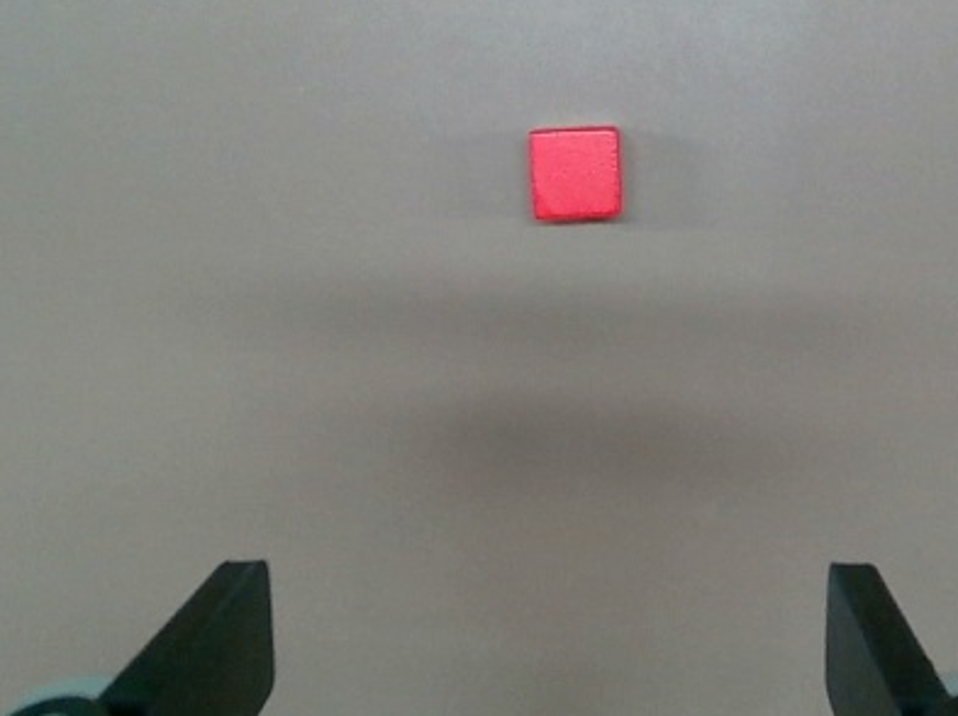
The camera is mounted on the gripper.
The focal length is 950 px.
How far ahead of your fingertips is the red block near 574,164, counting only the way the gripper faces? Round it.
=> approx. 0.36 m
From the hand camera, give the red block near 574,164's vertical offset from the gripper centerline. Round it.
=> up 0.07 m
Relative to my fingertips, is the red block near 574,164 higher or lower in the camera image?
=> higher
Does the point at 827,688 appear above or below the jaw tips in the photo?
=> below
